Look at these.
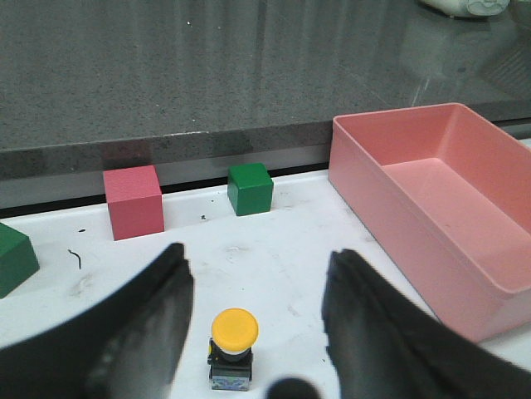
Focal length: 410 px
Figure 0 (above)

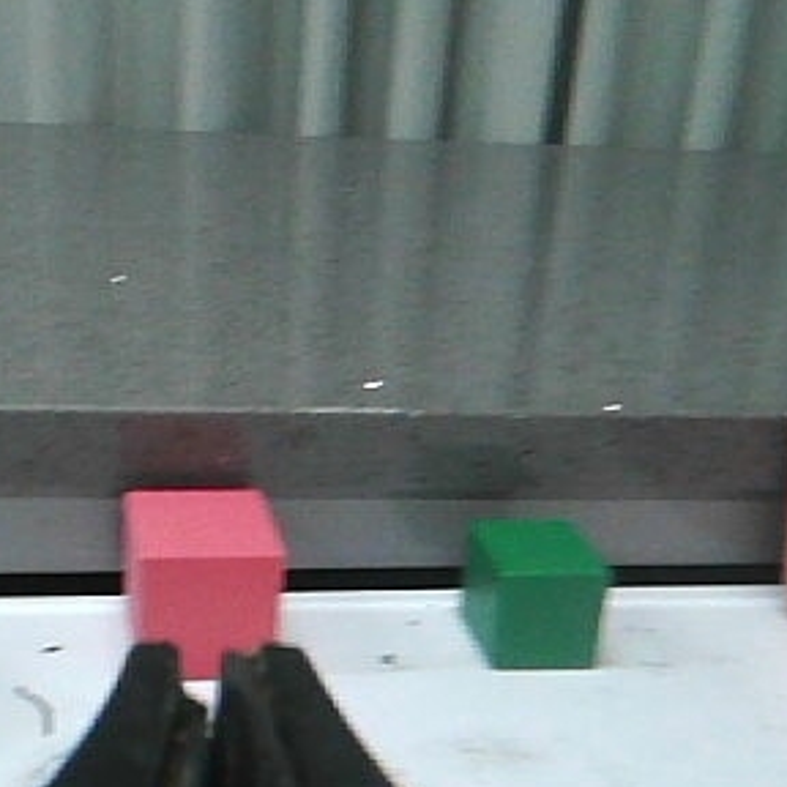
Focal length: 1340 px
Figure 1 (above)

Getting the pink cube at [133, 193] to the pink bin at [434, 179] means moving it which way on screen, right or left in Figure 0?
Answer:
Right
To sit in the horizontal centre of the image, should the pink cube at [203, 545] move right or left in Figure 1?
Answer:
Right
